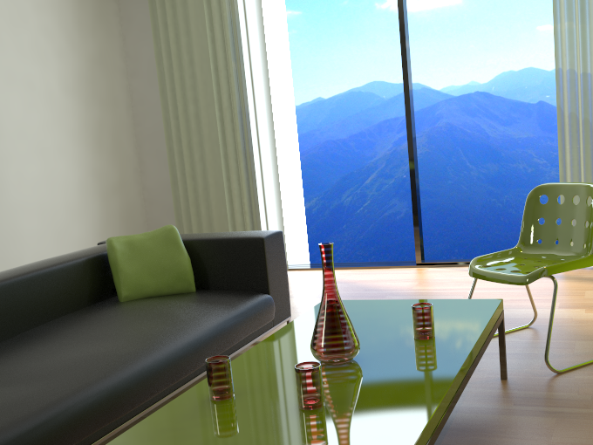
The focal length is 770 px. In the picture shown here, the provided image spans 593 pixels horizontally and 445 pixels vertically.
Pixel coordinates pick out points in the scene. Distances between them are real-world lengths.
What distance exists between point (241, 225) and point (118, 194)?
1.08 metres

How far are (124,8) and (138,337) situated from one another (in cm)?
430

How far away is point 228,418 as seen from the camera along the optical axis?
84.0 inches

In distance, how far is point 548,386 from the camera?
309 centimetres

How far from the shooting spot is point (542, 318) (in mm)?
4150

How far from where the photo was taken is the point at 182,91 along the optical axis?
21.1ft

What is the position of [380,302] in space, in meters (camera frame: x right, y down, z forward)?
(0.37, 0.35, 3.37)

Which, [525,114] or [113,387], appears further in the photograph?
[525,114]

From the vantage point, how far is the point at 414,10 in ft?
38.5

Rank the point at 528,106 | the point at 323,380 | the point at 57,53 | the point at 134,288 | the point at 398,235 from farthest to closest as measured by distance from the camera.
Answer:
1. the point at 398,235
2. the point at 528,106
3. the point at 57,53
4. the point at 134,288
5. the point at 323,380

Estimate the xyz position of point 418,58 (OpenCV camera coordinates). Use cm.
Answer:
(184, -247, 1180)

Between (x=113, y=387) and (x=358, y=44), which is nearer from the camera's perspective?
(x=113, y=387)

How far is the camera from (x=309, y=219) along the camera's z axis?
39.6 ft

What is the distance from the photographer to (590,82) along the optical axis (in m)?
5.23

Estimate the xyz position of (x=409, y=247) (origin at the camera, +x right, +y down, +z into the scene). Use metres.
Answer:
(1.79, 0.39, 12.19)

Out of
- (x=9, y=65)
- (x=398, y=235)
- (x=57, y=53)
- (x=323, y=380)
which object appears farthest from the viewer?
(x=398, y=235)

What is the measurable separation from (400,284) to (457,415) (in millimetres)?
2546

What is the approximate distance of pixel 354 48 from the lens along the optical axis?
39.1 feet

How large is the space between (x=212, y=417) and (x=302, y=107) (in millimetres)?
10023

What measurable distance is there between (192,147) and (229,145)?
0.37 meters

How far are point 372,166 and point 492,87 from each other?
2125 mm

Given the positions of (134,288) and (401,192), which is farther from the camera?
(401,192)

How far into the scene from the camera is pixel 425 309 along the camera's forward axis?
2.71 metres
